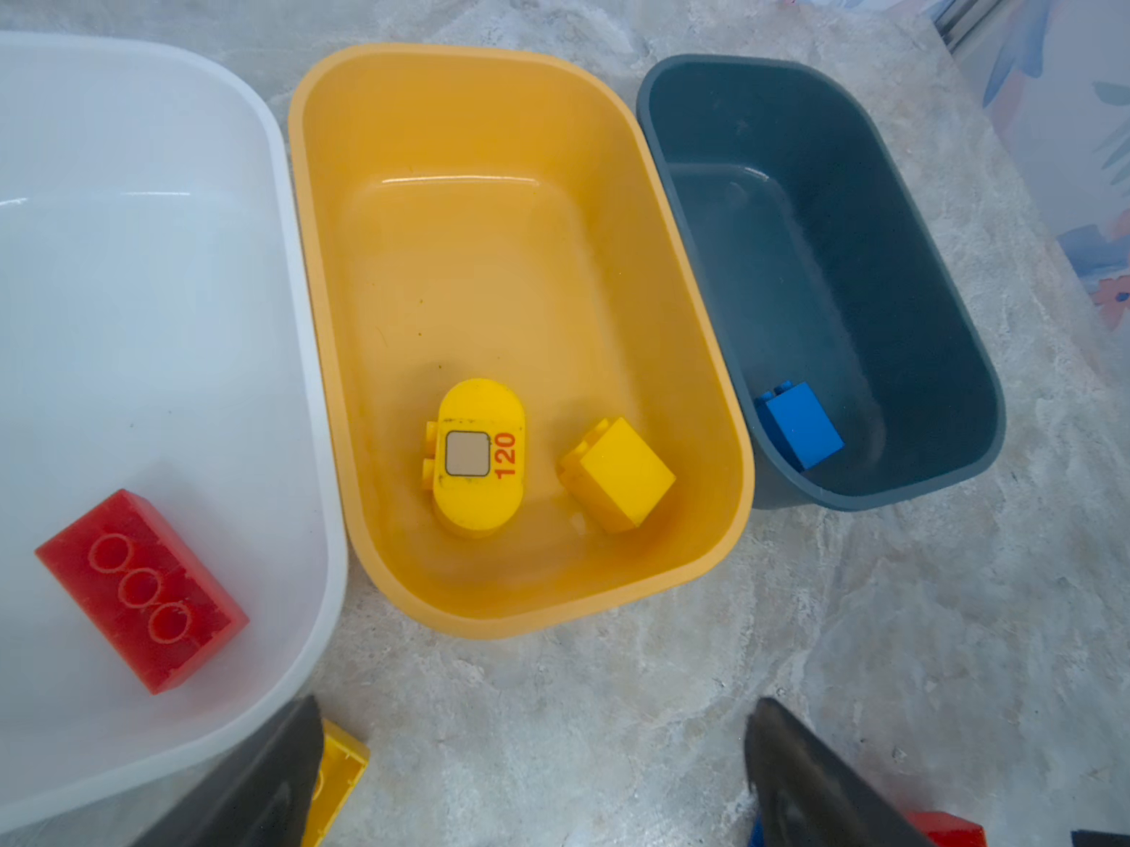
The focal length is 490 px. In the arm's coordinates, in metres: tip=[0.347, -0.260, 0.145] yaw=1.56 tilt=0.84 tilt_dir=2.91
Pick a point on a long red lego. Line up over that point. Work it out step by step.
Long red lego: pixel (135, 577)
Spot straight below the gripper: (458, 675)
Error right in the image ≈ -0.121 m
Error up in the image ≈ 0.036 m
Image right, in the arm's axes = (cos(yaw), sin(yaw)) = (cos(1.56), sin(1.56)) = (0.011, 1.000)
Image up, in the arm's axes = (-sin(yaw), cos(yaw)) = (-1.000, 0.011)
Move = error right × image right + error up × image up = -0.121 × (0.011, 1.000) + 0.036 × (-1.000, 0.011) = (-0.037, -0.121) m
Target = tip + move = (0.347, -0.260) + (-0.037, -0.121) = (0.310, -0.381) m
Length of the move = √((-0.037)² + (-0.121)²) = 0.127 m
Lined up already (within 0.02 m)? 0.127 ≥ 0.02, so no
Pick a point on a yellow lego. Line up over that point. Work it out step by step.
Yellow lego: pixel (613, 472)
Spot straight below the gripper: (458, 675)
Error right in the image ≈ 0.063 m
Error up in the image ≈ 0.081 m
Image right, in the arm's axes = (cos(yaw), sin(yaw)) = (cos(1.56), sin(1.56)) = (0.011, 1.000)
Image up, in the arm's axes = (-sin(yaw), cos(yaw)) = (-1.000, 0.011)
Move = error right × image right + error up × image up = 0.063 × (0.011, 1.000) + 0.081 × (-1.000, 0.011) = (-0.080, 0.064) m
Target = tip + move = (0.347, -0.260) + (-0.080, 0.064) = (0.267, -0.196) m
Length of the move = √((-0.080)² + 0.064²) = 0.102 m
Lined up already (within 0.02 m)? 0.102 ≥ 0.02, so no
